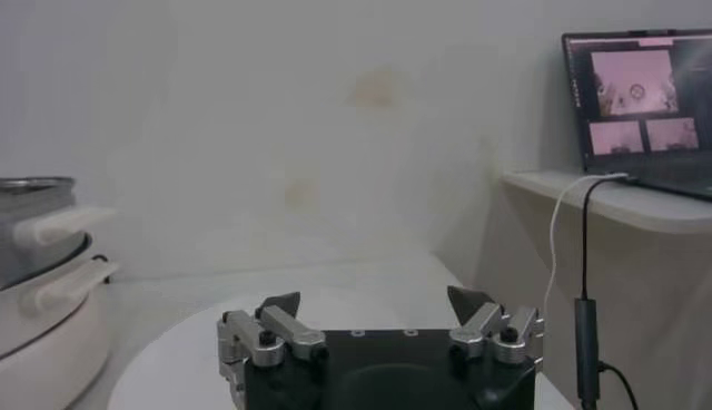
dist the steamer at (49, 279) to the plate at (178, 355) (metres) ... 0.161
nearer the camera, the steamer at (49, 279) or the spot at pixel (272, 95) ... steamer at (49, 279)
distance from camera to the plate at (178, 355) (metres) ... 0.432
nearer of the spot at pixel (584, 383) and the laptop at (641, 95) ... spot at pixel (584, 383)
the spot at pixel (444, 138) depth (metres) ... 0.696
